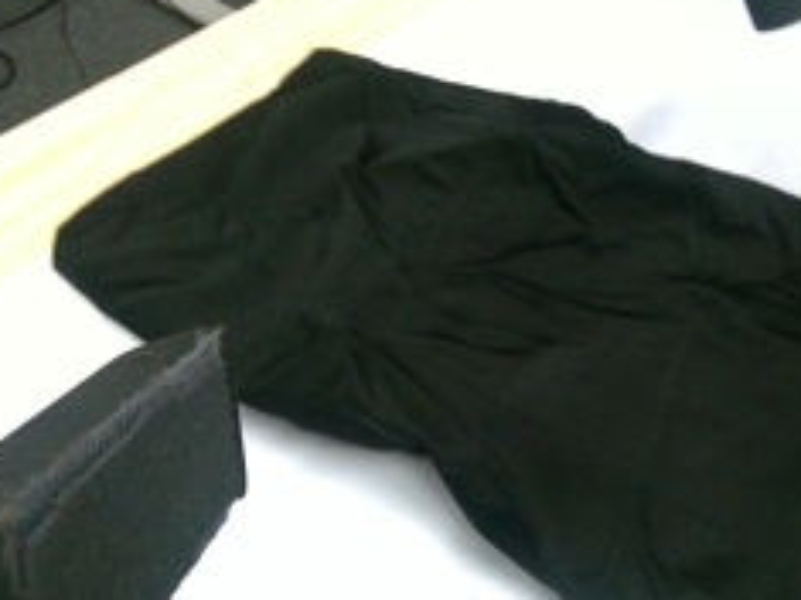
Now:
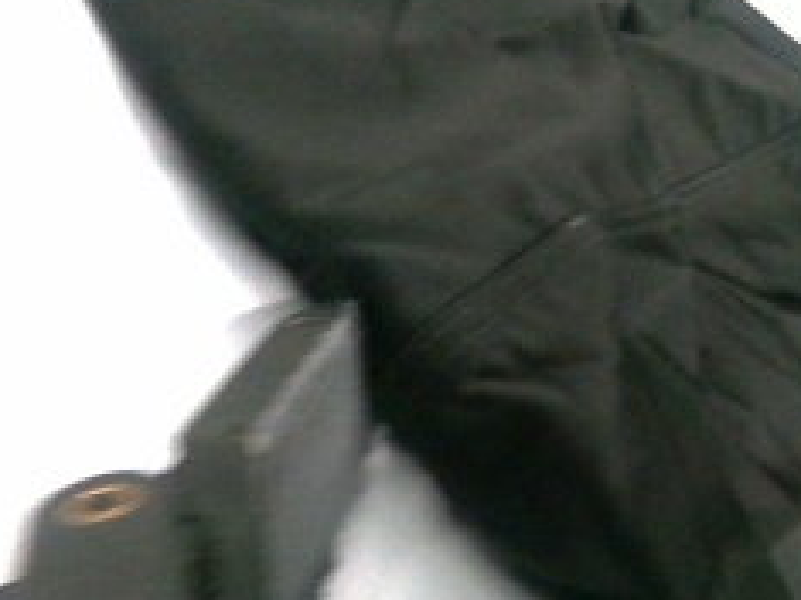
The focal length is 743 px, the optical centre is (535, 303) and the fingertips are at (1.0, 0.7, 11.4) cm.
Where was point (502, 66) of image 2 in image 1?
[312, 230]
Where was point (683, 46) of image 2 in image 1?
[410, 143]
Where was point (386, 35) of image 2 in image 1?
[253, 251]
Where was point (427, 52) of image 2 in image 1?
[271, 252]
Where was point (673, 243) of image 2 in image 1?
[398, 286]
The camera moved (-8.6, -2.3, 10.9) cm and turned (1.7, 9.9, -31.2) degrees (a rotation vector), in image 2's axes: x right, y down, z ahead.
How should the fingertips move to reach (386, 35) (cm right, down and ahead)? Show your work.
Same point in image 1: (253, 251)
Lens distortion: small
With the camera's turn undone = (253, 251) rotated by (-1.7, -9.9, 31.2) degrees = (172, 84)
Parallax in x = 172 - 386 = -214 px
Pixels from centre = 172 - 535 = -363 px
Depth = (focal length * move right - pixels from centre * move ahead) / parallax = (743 * (-8.6) - (-363) * 10.9) / (-214) = (-6389.8 - (-3956.7)) / (-214) = -2433.1 / (-214) = 11.4 cm
Right of the camera = (x - centre x) * depth / focal length = (386 - 535) * 11.4 / 743 = -2.3 cm
Down from the camera = (y - centre y) * depth / focal length = (35 - 303) * 11.4 / 743 = -4.1 cm
From the fingertips = (right, down, depth) - fingertips = (-2.3, -4.1, 11.4) - (1.0, 0.7, 11.4) = (-3.3, -4.8, 0.0) cm
Would closing now pinch that exact spot? no
